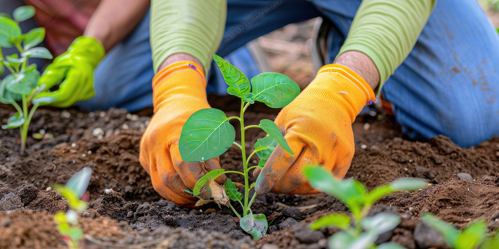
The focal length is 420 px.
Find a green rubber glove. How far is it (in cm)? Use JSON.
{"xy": [73, 72], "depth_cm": 84.4}
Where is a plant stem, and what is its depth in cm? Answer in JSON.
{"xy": [244, 158], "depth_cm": 49.3}
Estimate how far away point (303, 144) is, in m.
0.54
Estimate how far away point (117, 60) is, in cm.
109.1
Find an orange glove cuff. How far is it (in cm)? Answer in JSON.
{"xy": [351, 78], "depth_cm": 61.1}
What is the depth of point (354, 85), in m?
0.61
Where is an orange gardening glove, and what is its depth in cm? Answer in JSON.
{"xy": [168, 130], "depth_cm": 59.3}
